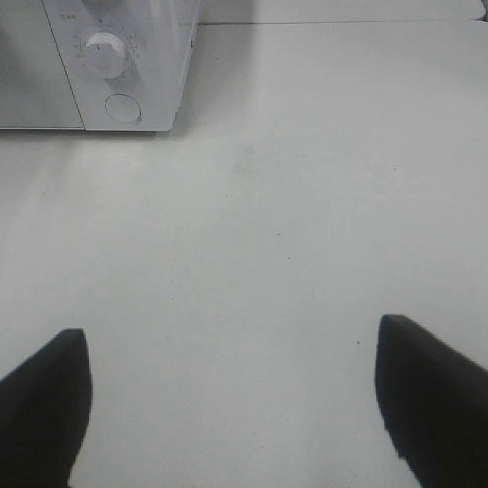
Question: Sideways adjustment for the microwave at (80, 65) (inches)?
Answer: 4.9 left

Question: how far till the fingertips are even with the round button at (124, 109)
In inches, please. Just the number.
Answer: 16.5

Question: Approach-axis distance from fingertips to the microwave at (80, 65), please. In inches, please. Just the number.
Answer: 15.7

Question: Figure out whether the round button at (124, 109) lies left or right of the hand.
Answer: left

